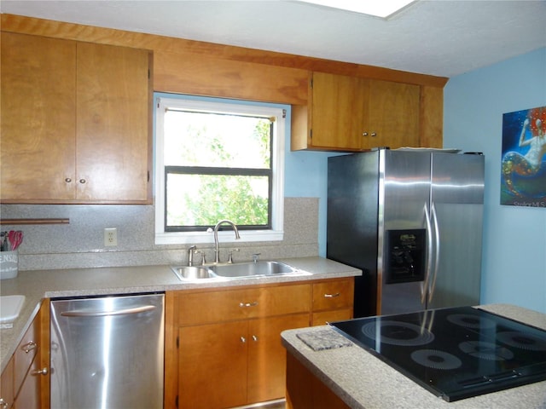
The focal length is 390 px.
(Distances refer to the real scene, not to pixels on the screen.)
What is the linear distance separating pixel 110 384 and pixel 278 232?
150 cm

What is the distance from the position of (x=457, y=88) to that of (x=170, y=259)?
8.33 feet

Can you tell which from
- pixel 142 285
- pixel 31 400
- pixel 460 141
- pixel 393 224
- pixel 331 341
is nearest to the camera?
pixel 331 341

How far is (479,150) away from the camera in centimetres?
292

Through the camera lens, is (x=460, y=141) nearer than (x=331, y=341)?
No

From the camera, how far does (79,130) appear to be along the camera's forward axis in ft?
7.27

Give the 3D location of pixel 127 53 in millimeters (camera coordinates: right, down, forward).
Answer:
(-854, -889, 2303)

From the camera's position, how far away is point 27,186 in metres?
2.13

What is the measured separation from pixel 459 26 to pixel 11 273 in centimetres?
283

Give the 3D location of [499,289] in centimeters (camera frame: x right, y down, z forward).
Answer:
(161, 60, 278)

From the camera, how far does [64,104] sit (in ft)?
7.16

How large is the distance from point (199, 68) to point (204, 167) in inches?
27.4

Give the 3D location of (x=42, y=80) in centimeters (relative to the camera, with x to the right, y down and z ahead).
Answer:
(-126, -68, 214)

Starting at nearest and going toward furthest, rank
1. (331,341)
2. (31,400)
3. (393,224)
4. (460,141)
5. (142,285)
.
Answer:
(331,341) → (31,400) → (142,285) → (393,224) → (460,141)

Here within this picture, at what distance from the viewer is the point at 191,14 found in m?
2.06

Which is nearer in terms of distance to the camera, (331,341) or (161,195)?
(331,341)

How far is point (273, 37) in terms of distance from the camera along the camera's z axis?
7.74 feet

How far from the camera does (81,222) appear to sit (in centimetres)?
248

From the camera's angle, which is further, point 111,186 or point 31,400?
point 111,186

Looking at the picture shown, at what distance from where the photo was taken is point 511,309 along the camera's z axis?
1.65 m

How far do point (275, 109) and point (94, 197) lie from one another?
4.69 ft

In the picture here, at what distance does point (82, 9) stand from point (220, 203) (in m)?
1.46

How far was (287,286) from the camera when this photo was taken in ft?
7.88
